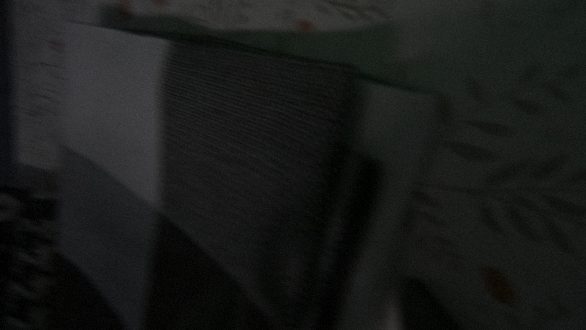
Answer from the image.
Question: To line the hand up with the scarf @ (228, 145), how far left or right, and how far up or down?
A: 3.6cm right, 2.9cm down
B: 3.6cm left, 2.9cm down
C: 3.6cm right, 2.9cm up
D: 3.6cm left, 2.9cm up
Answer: D

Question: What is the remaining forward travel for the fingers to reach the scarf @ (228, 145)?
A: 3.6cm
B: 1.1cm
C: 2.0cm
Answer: A

